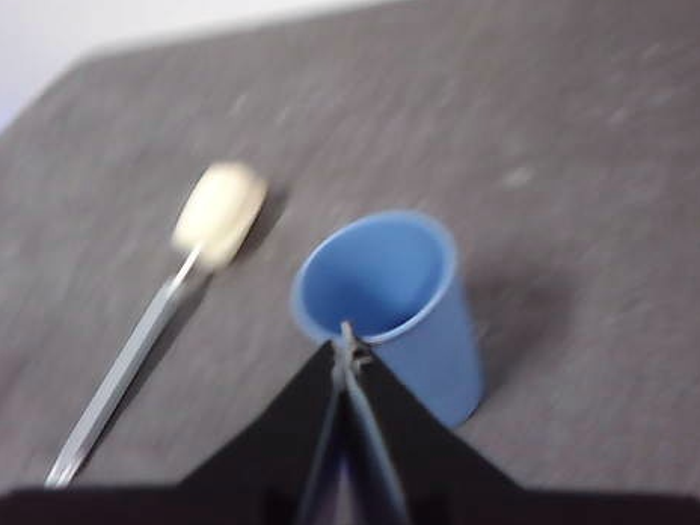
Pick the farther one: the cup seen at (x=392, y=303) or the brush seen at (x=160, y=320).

brush

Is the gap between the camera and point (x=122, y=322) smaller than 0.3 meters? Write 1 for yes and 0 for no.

0

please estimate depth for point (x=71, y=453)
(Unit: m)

0.472

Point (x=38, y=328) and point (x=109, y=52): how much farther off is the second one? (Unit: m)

0.424

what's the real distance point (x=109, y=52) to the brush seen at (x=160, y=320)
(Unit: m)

0.641

